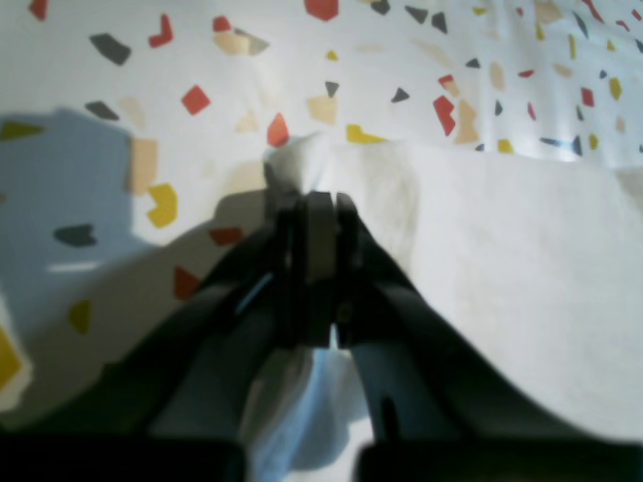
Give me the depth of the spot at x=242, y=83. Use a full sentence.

The distance from the camera to the spot at x=242, y=83 is 14.0 cm.

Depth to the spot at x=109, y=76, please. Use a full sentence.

The estimated depth of the spot at x=109, y=76 from the camera is 12.0 cm.

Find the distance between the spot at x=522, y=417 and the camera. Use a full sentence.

The camera depth at the spot at x=522, y=417 is 5.3 cm.

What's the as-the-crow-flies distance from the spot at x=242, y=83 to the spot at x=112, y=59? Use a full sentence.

The 3D distance between the spot at x=242, y=83 and the spot at x=112, y=59 comes to 4.4 cm.

